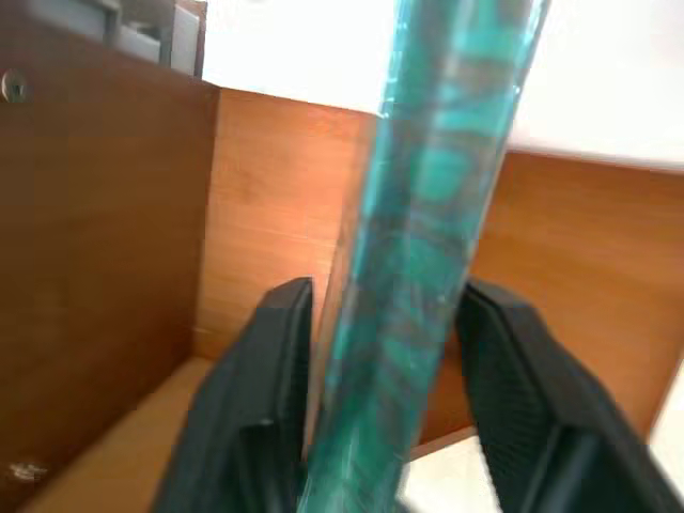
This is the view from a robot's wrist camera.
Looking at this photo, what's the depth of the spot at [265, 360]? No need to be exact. 7 centimetres.
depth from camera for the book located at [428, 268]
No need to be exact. 8 centimetres.
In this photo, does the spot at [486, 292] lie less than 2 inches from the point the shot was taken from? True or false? False.
